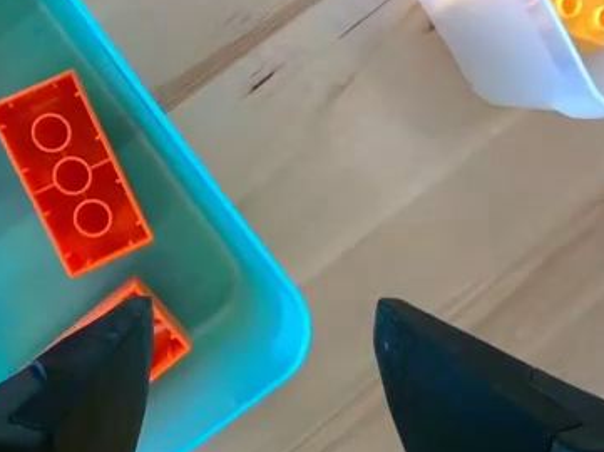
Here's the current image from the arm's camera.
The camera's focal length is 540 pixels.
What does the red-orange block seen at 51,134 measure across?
3.2 cm wide.
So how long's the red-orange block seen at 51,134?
My estimate is 6.4 cm.
